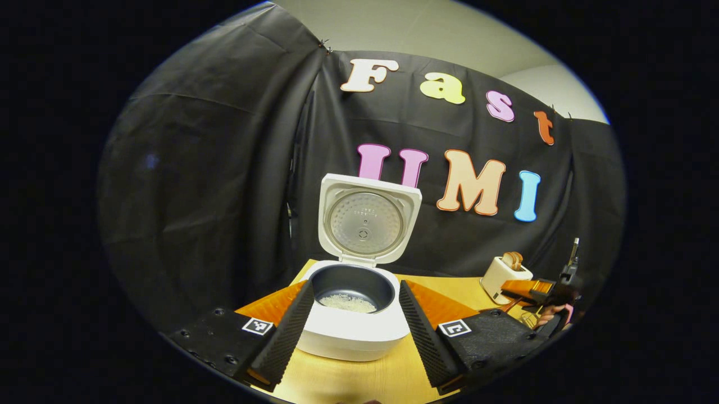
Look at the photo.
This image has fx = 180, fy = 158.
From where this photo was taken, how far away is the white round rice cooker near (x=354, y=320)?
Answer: Close to 24.6 cm.
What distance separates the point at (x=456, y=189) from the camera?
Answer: About 68.7 cm from the camera.
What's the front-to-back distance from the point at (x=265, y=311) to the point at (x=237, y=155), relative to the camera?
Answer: Around 36.6 cm, I think.
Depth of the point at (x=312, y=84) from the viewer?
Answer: The point at (x=312, y=84) sits about 67.3 cm away.
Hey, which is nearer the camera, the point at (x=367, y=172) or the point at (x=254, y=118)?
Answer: It's the point at (x=254, y=118).
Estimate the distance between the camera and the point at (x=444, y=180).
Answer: I'd estimate 69.9 cm.
